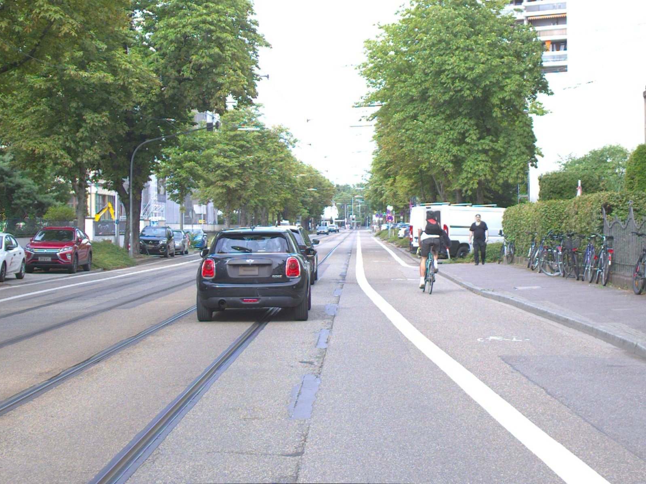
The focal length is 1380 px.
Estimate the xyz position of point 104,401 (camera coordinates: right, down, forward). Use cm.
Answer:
(-182, 133, 1153)

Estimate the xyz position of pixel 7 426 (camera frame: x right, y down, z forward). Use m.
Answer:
(-2.36, 1.37, 10.31)

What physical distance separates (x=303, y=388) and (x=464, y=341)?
5398mm

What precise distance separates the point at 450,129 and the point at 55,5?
3277cm

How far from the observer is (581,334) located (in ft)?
61.8

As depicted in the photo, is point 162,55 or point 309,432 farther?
point 162,55

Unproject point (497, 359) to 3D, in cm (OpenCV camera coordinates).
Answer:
(192, 128, 1526)

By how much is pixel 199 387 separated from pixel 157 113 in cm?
5368

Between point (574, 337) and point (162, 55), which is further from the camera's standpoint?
point (162, 55)

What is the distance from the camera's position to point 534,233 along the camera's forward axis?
44237 mm

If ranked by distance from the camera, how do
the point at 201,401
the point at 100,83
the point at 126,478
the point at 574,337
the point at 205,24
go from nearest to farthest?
the point at 126,478 → the point at 201,401 → the point at 574,337 → the point at 100,83 → the point at 205,24

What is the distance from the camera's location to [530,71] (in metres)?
66.8

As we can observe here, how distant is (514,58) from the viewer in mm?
61432

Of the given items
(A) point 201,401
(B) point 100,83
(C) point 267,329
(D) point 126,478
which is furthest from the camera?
(B) point 100,83

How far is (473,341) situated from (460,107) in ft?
152

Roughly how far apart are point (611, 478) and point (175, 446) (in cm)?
292

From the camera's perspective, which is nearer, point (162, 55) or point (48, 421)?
point (48, 421)

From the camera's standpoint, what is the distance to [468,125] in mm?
63448

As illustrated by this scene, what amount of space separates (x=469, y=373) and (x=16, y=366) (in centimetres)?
473

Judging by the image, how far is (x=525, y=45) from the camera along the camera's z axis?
2599 inches

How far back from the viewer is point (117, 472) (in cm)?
844

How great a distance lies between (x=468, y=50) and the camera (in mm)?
62204

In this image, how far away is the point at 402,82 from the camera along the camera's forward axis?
252 feet
